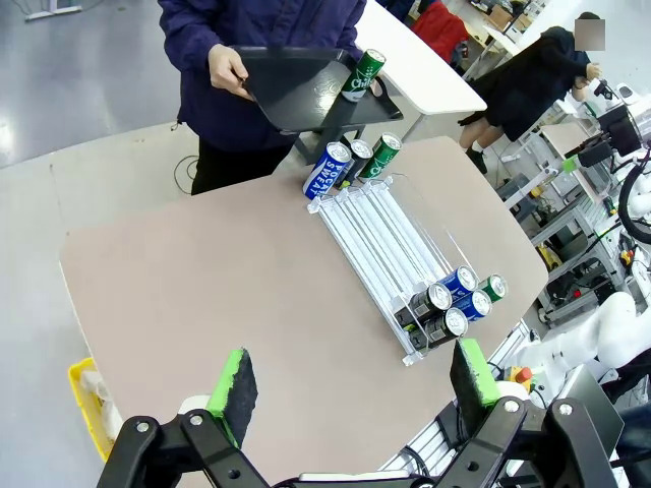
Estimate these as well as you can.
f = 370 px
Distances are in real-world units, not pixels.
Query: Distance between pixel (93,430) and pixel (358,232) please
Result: 1022 mm.
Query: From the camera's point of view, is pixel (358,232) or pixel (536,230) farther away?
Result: Pixel (536,230).
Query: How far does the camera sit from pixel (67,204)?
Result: 1388 mm.
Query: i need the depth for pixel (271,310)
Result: 621 mm.
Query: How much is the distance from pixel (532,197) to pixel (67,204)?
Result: 2740 mm.
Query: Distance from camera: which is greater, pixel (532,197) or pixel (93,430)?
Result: Pixel (532,197).
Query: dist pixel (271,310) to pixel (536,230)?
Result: 2711 mm.
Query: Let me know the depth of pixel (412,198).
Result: 919 mm.
